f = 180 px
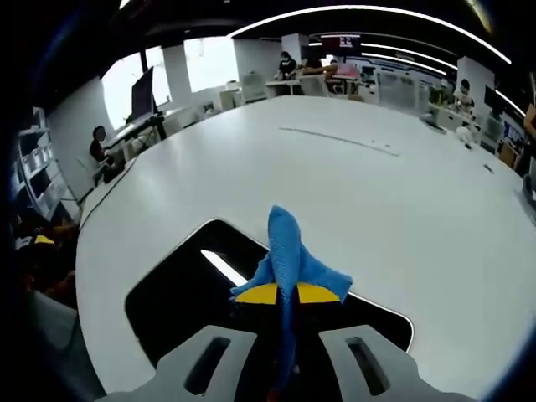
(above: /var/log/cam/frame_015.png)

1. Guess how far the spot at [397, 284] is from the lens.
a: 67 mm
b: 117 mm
b
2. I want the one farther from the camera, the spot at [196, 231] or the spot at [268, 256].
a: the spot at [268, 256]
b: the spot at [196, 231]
b
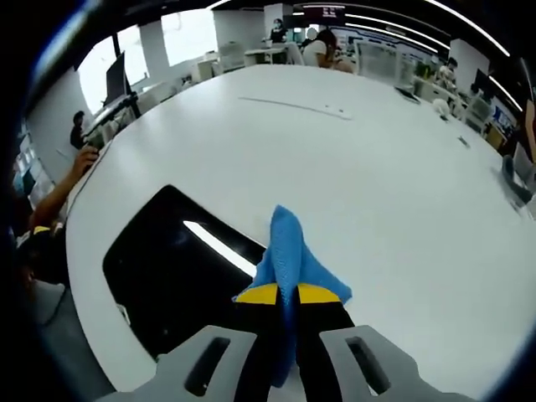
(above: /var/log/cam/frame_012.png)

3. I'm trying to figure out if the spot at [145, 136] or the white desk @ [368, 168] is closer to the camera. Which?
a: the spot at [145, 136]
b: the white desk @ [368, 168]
b
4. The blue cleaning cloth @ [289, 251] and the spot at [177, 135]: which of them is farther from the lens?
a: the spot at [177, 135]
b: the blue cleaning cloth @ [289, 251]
a
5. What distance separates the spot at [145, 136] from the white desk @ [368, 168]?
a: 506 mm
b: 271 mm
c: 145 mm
a
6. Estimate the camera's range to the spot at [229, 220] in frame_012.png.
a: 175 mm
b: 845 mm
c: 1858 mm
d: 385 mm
a
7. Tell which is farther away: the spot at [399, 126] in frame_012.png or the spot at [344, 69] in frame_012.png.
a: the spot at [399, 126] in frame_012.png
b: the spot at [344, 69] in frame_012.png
b
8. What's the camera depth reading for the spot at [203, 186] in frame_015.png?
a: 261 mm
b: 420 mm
a
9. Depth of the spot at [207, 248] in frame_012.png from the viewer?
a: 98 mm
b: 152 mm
b
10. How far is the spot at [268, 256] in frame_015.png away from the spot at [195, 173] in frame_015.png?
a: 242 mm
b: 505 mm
a
